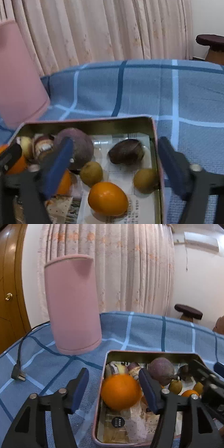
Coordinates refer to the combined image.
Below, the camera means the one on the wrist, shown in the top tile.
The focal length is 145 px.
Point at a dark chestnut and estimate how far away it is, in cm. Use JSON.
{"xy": [126, 151], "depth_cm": 15.2}
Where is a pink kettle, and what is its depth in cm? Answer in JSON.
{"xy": [9, 72], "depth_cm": 22.7}
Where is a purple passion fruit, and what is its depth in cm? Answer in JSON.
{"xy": [80, 148], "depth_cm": 15.6}
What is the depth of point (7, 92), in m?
0.24
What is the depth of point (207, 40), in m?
1.43
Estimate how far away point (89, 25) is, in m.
1.00
